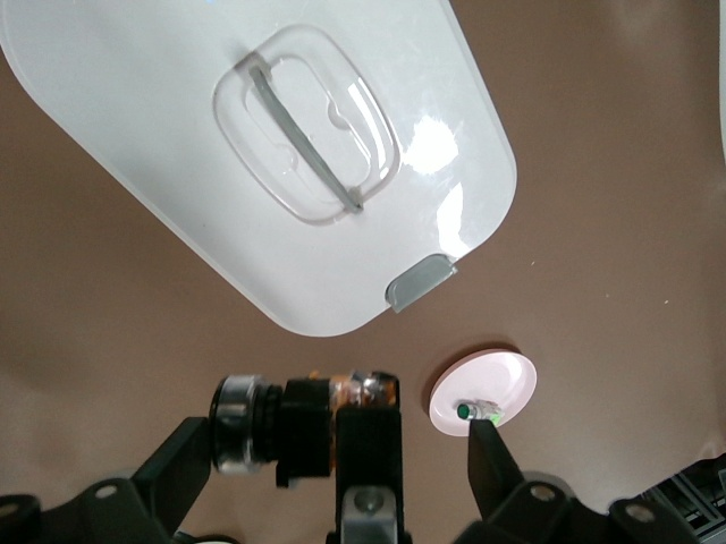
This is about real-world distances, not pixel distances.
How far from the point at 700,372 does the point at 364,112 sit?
0.899m

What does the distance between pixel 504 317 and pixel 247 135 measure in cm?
47.2

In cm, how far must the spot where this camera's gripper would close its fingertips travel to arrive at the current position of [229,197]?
20.1

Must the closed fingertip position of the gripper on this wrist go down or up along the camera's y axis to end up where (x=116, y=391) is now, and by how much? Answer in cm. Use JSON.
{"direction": "down", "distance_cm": 8.0}

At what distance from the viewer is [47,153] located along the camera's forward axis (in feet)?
1.288

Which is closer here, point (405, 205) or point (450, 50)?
point (450, 50)

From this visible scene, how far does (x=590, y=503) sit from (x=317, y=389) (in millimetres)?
1138

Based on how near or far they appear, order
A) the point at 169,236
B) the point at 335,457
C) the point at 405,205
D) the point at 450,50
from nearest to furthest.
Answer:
the point at 335,457, the point at 450,50, the point at 405,205, the point at 169,236

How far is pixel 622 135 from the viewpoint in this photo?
525 mm

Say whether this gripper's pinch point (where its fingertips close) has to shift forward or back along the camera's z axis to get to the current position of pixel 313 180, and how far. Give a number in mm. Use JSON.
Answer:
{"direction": "forward", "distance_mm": 146}

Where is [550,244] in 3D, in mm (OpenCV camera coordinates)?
(246, -44, 586)

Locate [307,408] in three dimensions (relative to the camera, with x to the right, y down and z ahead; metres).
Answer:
(-0.019, 0.043, 0.142)

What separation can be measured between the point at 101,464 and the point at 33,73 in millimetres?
544

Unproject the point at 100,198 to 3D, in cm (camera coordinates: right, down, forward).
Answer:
(-25.8, -7.6, 42.3)

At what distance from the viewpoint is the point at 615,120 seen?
20.17 inches

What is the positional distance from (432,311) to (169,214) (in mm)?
381

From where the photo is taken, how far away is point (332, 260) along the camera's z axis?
13.63 inches

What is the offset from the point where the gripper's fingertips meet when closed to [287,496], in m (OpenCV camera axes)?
(-0.123, 0.308, 0.571)

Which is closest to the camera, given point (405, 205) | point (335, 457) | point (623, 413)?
point (335, 457)

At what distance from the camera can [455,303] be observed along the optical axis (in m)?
0.599

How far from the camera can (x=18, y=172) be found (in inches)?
15.55

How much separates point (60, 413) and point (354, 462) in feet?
1.849

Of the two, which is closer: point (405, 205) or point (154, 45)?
point (154, 45)

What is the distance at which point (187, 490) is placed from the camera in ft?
0.439

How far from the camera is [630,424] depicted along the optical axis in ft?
2.886

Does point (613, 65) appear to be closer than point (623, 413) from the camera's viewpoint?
Yes

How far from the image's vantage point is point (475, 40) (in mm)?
429
